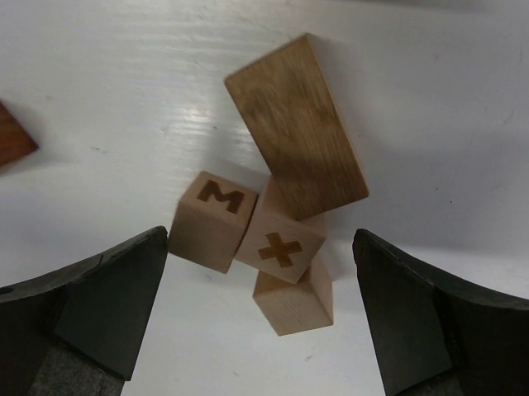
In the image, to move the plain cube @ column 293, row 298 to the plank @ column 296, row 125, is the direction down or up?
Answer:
Up.
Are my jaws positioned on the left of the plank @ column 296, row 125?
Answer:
Yes.
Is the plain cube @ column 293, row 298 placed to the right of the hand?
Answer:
Yes.
